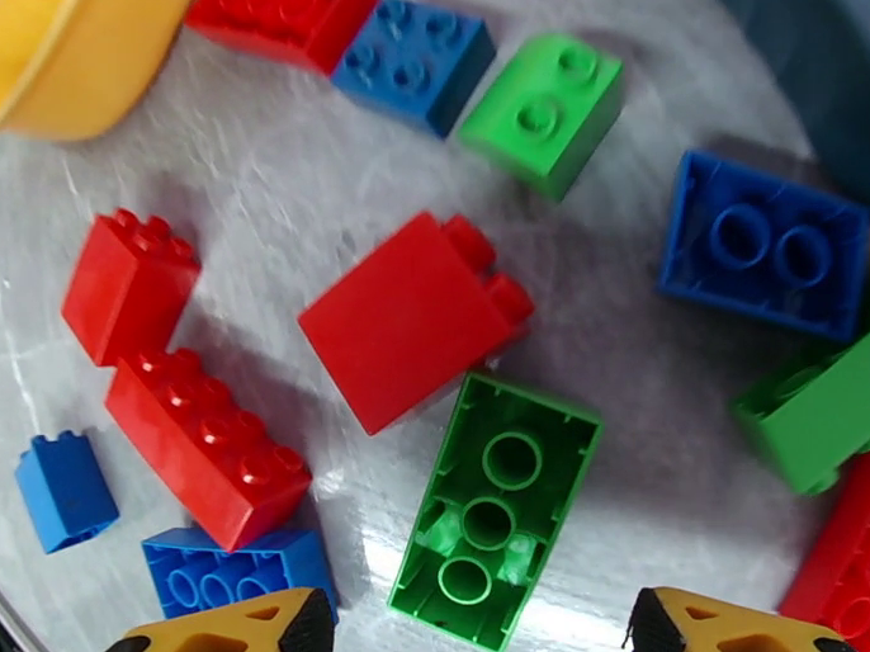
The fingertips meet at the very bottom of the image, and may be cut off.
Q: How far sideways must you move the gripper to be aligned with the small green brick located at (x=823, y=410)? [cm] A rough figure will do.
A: 7 cm right
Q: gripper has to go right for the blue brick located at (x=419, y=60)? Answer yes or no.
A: no
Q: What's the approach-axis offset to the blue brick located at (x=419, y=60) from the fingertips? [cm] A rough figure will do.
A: 8 cm
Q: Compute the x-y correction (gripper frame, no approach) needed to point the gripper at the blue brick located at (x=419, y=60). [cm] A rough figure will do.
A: 2 cm left; 9 cm up
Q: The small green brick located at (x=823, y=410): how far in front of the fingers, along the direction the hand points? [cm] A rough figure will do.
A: 2 cm
